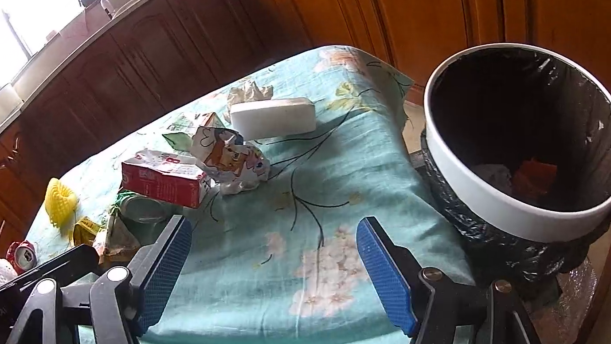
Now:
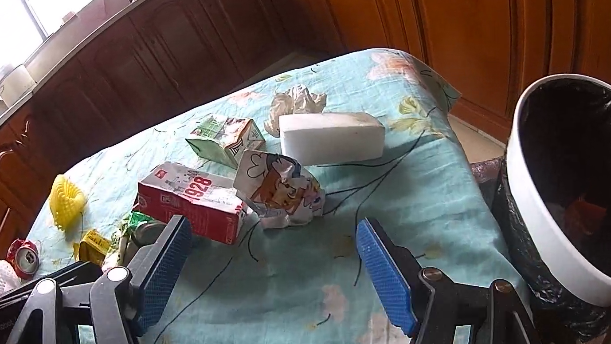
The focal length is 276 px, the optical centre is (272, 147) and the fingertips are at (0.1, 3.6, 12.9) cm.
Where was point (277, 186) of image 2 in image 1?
[223, 151]
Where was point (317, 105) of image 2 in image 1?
[264, 95]
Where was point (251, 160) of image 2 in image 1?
[202, 133]
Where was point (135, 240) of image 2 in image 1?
[120, 215]
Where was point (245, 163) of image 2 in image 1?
[198, 136]
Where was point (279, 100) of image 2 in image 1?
[233, 93]
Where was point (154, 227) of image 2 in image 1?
[136, 200]
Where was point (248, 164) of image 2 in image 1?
[200, 136]
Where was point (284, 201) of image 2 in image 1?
[229, 163]
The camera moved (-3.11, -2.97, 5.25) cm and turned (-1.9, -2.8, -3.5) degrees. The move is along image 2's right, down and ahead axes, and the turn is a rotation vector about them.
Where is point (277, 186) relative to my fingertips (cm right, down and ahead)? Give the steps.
Same point in image 1: (223, 151)
Lens distortion: small
With the camera's turn undone = (223, 151) rotated by (1.9, 2.8, 3.5) degrees = (237, 139)
Disparity in y = 139 - 186 = -47 px
Pixels from centre = 139 - 147 = -8 px
Depth = (focal length × move down - pixels from centre × move ahead) / disparity = (276 × (-2.97) - (-8) × 5.25) / (-47) = (-819.72 - (-42)) / (-47) = -777.72 / (-47) = 16.5 cm
Right of the camera = (x - centre x) × depth / focal length = (277 - 272) × 16.5 / 276 = 0.3 cm
Down from the camera = (y - centre y) × depth / focal length = (186 - 147) × 16.5 / 276 = 2.3 cm
Offset = (right, down, depth) - fingertips = (0.3, 2.3, 16.5) - (0.1, 3.6, 12.9) = (0.2, -1.3, 3.6) cm
Between the fingers? no
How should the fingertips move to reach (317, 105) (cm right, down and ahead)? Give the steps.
Same point in image 1: (264, 95)
Lens distortion: small
With the camera's turn undone = (264, 95) rotated by (1.9, 2.8, 3.5) degrees = (281, 85)
Disparity in x = 281 - 317 = -36 px
Pixels from centre = 281 - 272 = 9 px
Depth = (focal length × move right - pixels from centre × move ahead) / disparity = (276 × (-3.11) - 9 × 5.25) / (-36) = (-858.36 - 47.25) / (-36) = -905.61 / (-36) = 25.2 cm
Right of the camera = (x - centre x) × depth / focal length = (317 - 272) × 25.2 / 276 = 4.1 cm
Down from the camera = (y - centre y) × depth / focal length = (105 - 147) × 25.2 / 276 = -3.8 cm
Offset = (right, down, depth) - fingertips = (4.1, -3.8, 25.2) - (0.1, 3.6, 12.9) = (4.0, -7.4, 12.3) cm
Between the fingers? no
